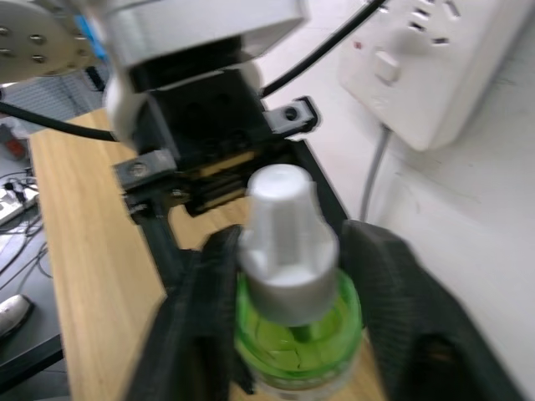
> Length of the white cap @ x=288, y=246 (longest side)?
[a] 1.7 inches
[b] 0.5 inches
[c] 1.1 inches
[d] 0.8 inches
a
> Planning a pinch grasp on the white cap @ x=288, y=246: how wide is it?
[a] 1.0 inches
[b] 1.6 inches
a
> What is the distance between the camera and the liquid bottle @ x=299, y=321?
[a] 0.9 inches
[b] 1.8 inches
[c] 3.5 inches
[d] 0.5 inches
c
